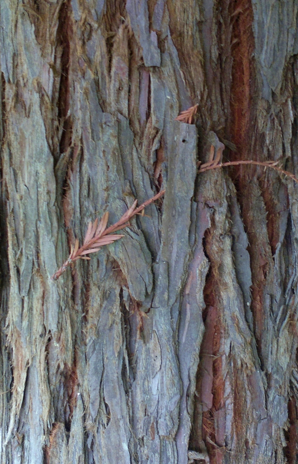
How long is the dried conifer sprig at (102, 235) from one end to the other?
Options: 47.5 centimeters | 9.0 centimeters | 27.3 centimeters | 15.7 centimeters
9.0 centimeters
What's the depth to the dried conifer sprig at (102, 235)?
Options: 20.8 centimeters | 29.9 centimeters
29.9 centimeters
